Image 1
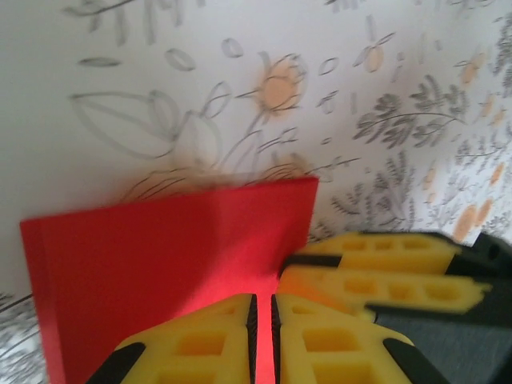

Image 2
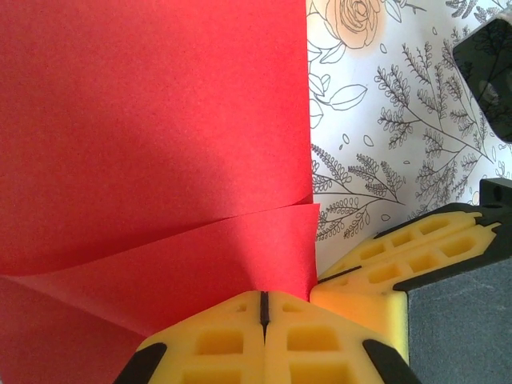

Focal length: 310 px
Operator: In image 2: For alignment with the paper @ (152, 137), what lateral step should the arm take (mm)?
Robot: It's 29 mm to the left.
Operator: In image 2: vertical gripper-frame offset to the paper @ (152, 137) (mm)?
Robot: Go 50 mm up.
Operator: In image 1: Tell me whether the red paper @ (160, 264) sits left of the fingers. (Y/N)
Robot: Y
